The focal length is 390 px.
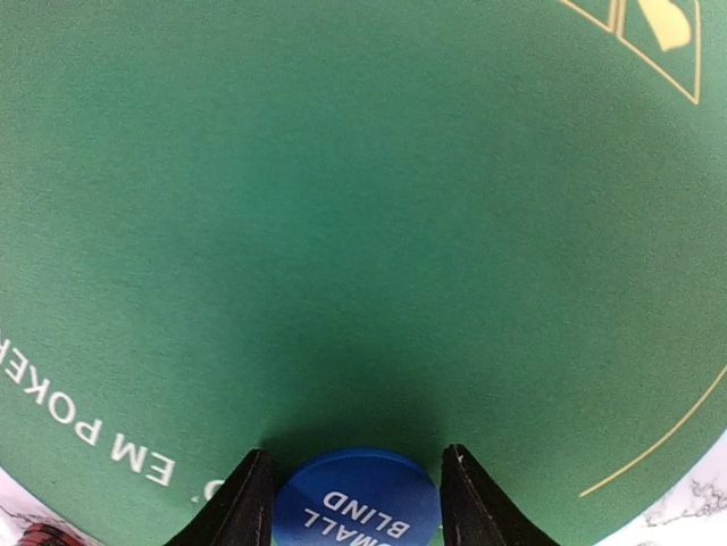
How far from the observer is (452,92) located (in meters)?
0.088

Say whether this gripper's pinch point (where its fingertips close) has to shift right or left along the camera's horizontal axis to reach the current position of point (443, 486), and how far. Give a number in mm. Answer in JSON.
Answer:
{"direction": "right", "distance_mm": 23}

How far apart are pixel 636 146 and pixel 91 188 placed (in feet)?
0.504

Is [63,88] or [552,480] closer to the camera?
[63,88]

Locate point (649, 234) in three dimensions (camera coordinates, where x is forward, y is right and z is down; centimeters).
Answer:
(9.7, 9.1, -1.1)

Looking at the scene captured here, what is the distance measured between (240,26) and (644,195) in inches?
4.85

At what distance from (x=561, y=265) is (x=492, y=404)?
0.136 feet

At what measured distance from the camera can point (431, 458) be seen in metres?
0.097

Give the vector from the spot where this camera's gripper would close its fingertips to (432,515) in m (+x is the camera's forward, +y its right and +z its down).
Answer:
(-0.003, 0.020, 0.014)

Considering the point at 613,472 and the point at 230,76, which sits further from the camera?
the point at 613,472

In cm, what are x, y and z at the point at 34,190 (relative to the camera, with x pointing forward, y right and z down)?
(8.1, -8.7, -2.2)

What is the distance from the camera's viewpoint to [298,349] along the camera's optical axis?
0.091 metres

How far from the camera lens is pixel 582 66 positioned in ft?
0.294

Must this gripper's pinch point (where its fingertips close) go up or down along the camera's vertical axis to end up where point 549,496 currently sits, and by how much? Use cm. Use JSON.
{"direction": "down", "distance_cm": 2.3}

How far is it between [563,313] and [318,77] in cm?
8.8

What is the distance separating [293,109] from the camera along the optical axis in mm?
85

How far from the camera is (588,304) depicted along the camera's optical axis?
0.097 m

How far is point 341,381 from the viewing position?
0.093 meters

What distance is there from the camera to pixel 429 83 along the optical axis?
8.7cm

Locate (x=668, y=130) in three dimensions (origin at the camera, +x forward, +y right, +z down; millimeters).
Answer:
(94, 103, -46)

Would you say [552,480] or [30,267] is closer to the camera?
[30,267]

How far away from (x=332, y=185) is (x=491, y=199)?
3.9 cm

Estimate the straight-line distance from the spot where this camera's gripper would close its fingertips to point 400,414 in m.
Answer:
0.019

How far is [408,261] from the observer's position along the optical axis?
91mm
